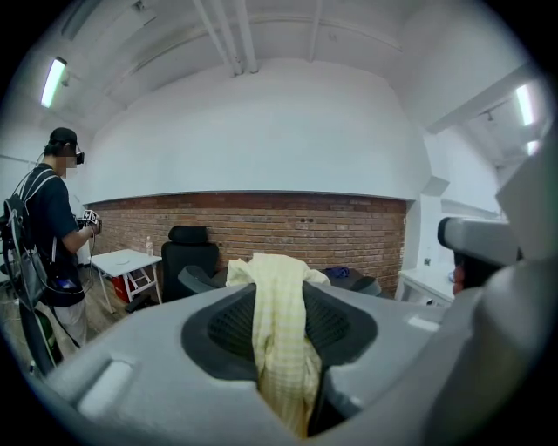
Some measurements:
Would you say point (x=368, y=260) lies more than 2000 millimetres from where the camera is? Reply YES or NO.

NO

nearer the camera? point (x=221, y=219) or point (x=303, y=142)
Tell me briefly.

Looks like point (x=303, y=142).

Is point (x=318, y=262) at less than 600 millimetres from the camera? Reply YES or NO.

NO

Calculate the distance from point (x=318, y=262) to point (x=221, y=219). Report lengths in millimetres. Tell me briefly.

Around 958 millimetres.

